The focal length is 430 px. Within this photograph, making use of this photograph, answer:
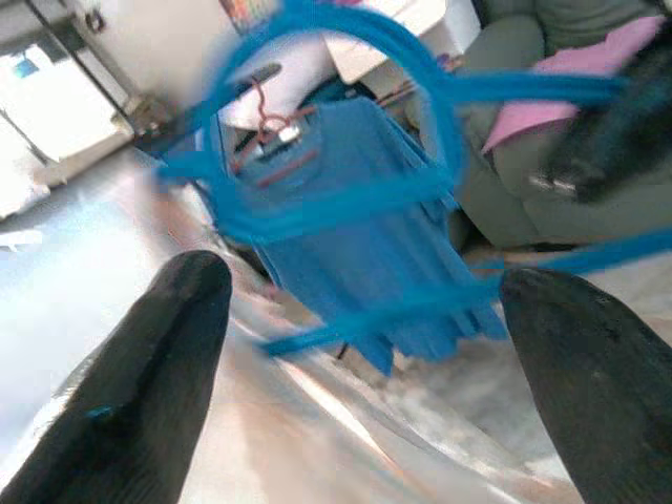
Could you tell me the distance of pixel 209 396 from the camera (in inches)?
3.40

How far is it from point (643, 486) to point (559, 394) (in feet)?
0.063

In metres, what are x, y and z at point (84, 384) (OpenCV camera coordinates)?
(-0.037, 0.020, 0.061)

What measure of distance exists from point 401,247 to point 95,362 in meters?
0.833

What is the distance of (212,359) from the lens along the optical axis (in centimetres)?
8.6

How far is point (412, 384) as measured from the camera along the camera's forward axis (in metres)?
1.057

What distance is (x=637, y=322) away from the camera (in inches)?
2.77

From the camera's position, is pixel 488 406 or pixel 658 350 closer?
pixel 658 350

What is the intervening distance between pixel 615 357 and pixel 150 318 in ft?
0.249

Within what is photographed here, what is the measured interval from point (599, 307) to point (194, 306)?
2.87 inches

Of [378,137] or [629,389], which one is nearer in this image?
[629,389]

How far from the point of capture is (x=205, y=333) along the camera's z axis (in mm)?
81

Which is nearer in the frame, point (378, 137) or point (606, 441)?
point (606, 441)

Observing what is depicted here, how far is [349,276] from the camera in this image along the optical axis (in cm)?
89.5

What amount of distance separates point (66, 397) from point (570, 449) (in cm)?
8.5

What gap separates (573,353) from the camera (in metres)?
0.074

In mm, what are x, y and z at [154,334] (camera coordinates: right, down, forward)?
(-29, 13, 67)

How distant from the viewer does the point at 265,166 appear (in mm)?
872

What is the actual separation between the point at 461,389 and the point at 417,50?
96.3 centimetres

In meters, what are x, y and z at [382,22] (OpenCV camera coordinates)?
(0.014, -0.072, 0.131)

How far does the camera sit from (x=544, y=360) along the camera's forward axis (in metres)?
0.085
